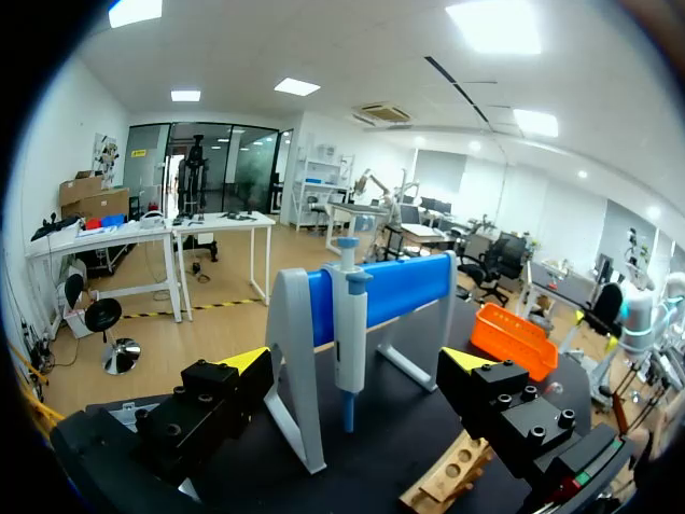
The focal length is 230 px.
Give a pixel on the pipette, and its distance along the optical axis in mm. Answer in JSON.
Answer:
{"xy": [350, 322], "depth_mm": 185}

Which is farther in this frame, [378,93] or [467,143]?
[467,143]

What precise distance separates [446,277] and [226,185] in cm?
568.7

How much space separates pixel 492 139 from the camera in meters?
3.012

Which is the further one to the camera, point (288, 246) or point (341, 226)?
point (341, 226)

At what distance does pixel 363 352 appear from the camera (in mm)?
195

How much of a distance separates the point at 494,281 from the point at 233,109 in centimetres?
616.4

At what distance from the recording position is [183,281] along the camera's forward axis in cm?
136.3

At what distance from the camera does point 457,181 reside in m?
4.989

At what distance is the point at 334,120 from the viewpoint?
4.452 m

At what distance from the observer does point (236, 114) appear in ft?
13.881

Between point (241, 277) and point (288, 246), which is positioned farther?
point (288, 246)

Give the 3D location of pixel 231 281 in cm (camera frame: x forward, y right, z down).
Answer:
(218.5, -116.6, 24.7)

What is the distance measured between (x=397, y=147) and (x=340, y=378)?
6480 millimetres

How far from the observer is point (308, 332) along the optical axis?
0.599 ft

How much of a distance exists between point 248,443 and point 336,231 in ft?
14.943

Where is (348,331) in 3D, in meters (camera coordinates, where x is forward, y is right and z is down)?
(0.186, 0.005, 0.063)

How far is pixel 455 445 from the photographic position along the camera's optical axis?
24.1 cm
